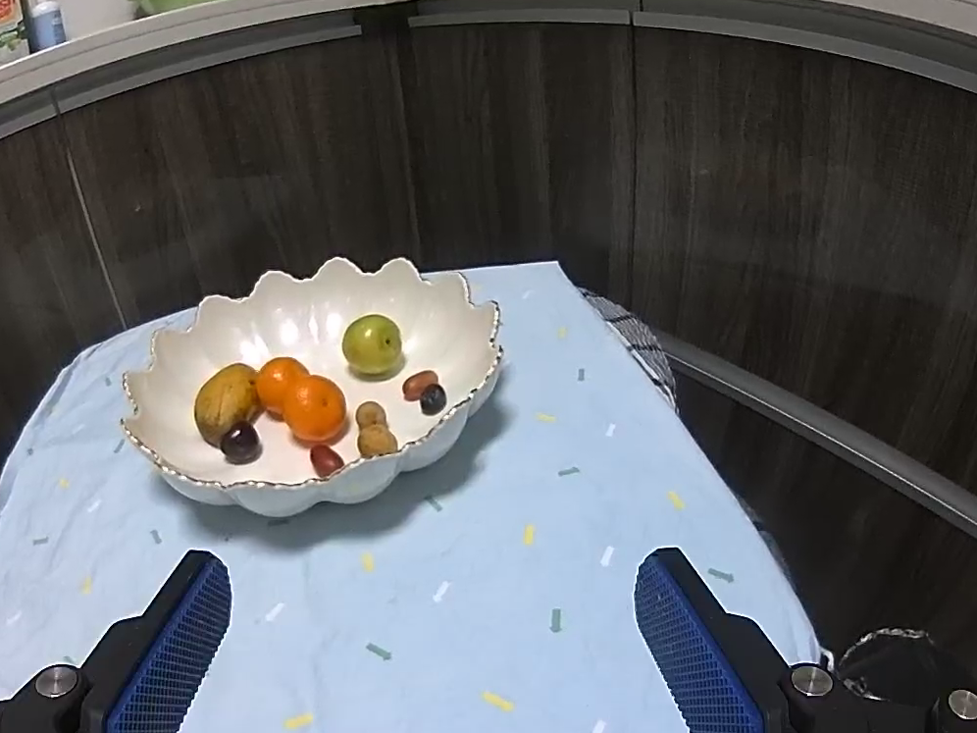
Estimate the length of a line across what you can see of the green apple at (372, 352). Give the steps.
Real size ≈ 4.9 cm
Opposite edges: (372, 314), (372, 376)
Apparent size = 376 - 314 = 62 px
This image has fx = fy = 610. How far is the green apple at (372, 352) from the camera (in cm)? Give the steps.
Distance from the camera = focal length · real size / apparent size = 610 · 4.9 / 62 = 48.2 cm
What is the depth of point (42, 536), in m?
0.38
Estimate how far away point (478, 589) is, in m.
0.32
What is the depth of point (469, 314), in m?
0.47
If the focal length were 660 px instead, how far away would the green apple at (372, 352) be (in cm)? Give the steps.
Distance from the camera = focal length · real size / apparent size = 660 · 4.9 / 62 = 52.2 cm
